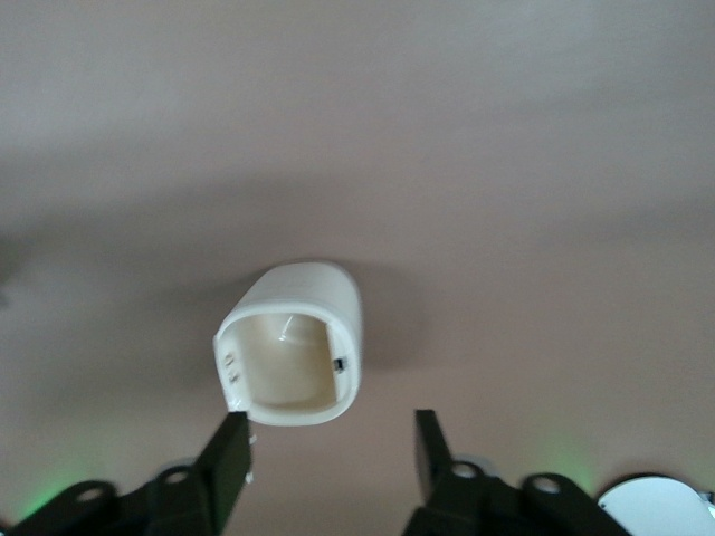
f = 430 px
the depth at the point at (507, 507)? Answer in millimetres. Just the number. 97
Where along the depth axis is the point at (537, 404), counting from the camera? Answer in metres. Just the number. 0.561
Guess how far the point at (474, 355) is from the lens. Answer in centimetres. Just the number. 54.0
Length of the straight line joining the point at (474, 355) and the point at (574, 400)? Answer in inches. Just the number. 5.9
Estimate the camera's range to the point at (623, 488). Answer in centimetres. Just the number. 57.7
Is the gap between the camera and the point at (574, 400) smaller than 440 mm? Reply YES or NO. NO
